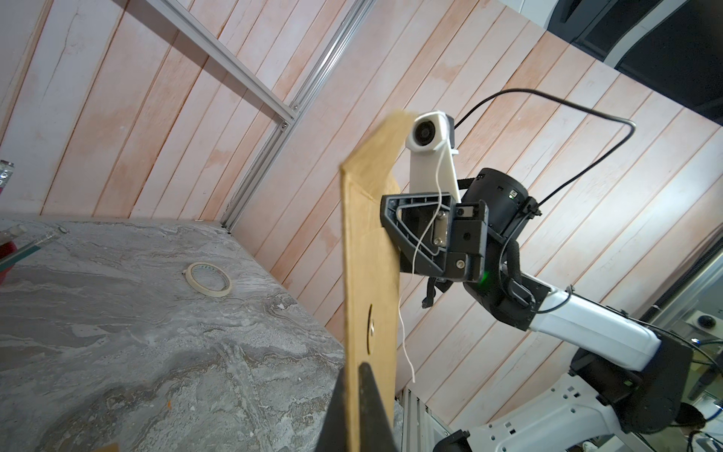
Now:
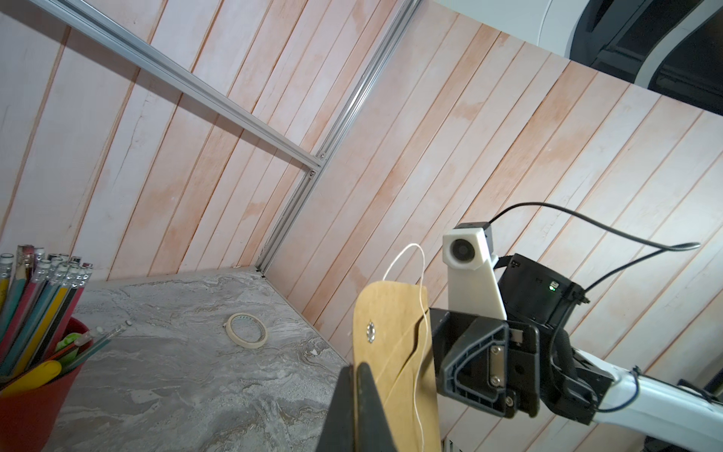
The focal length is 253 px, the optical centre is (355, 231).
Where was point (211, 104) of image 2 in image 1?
[168, 14]
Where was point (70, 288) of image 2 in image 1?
out of view
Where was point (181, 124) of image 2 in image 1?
[130, 36]
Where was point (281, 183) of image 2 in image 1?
[250, 132]
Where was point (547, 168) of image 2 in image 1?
[516, 136]
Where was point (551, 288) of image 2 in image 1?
moved
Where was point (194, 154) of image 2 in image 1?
[147, 77]
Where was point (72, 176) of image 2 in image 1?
out of view
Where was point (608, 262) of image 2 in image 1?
[559, 227]
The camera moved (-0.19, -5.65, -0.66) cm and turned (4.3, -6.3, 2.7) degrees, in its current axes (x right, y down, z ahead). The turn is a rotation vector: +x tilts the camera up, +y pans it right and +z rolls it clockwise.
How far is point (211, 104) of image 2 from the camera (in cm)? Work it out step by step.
Match in image 1: (168, 14)
Lens distortion: small, but non-square pixels can throw off triangulation
Depth by eye ~ 42.9 cm
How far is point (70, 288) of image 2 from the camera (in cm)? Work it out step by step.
Match in image 1: out of view, so can't triangulate
Depth by eye ~ 23.5 cm
